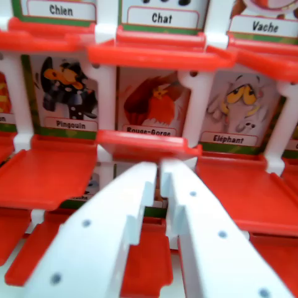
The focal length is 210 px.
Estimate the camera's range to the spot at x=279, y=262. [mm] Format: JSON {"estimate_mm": 92}
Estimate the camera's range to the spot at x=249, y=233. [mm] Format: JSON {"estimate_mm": 102}
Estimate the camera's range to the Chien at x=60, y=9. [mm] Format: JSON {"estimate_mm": 63}
